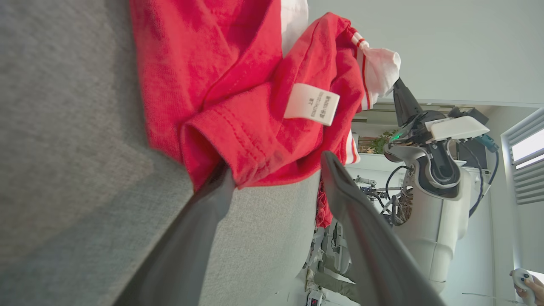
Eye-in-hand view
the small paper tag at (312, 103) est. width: 1.9 centimetres
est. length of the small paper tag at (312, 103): 2.7 centimetres
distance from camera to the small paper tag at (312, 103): 11.9 centimetres
